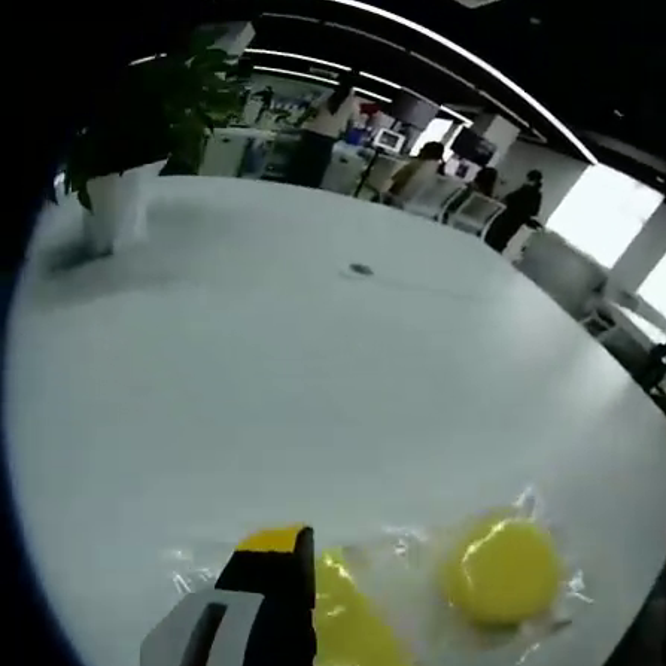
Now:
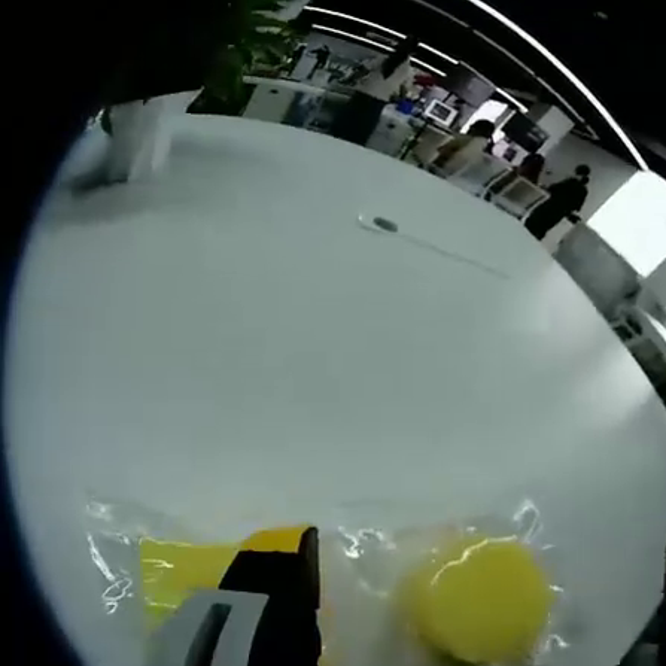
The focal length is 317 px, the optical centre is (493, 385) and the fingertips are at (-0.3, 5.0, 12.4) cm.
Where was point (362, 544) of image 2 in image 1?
[403, 541]
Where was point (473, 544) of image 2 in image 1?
[493, 526]
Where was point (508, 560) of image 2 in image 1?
[525, 537]
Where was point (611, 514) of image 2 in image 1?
[607, 493]
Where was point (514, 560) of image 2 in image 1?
[530, 536]
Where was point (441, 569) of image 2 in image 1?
[469, 550]
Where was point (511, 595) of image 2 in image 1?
[529, 562]
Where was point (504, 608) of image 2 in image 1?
[525, 573]
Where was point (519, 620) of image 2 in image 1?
[539, 587]
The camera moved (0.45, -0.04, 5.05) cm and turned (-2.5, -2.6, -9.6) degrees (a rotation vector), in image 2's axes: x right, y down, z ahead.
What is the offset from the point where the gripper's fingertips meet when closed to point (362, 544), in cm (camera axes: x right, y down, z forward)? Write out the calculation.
In image 1: (403, 541)
Lens distortion: too large to triangulate
Depth by eye: about 15.1 cm
Right of the camera: about -7.3 cm
Down from the camera: about 9.0 cm
Offset = (right, down, depth) - fingertips = (-7.3, 9.0, 15.1) - (-0.3, 5.0, 12.4) = (-7.0, 4.0, 2.7) cm
Between the fingers? no
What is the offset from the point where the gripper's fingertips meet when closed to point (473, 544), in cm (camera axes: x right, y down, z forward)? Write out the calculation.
In image 1: (493, 526)
Lens distortion: too large to triangulate
Depth by eye: about 15.6 cm
Right of the camera: about -1.1 cm
Down from the camera: about 8.6 cm
Offset = (right, down, depth) - fingertips = (-1.1, 8.6, 15.6) - (-0.3, 5.0, 12.4) = (-0.8, 3.6, 3.2) cm
Between the fingers? no
